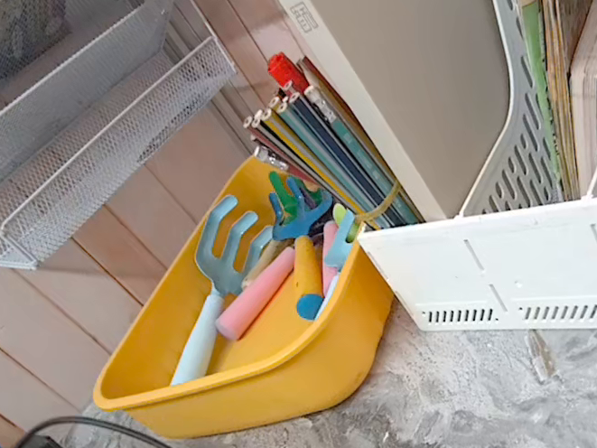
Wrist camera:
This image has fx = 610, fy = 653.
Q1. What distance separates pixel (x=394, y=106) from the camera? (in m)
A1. 0.348 m

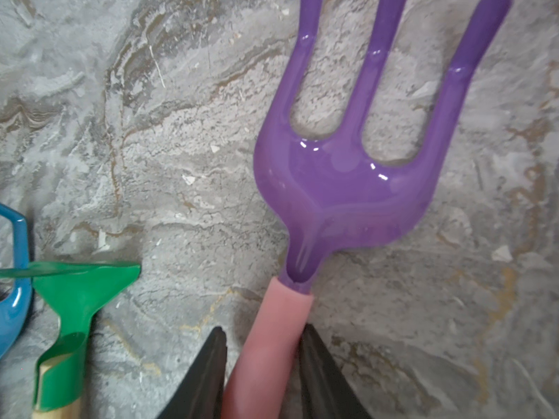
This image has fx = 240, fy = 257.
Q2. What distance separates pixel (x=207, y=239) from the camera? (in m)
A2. 0.113 m

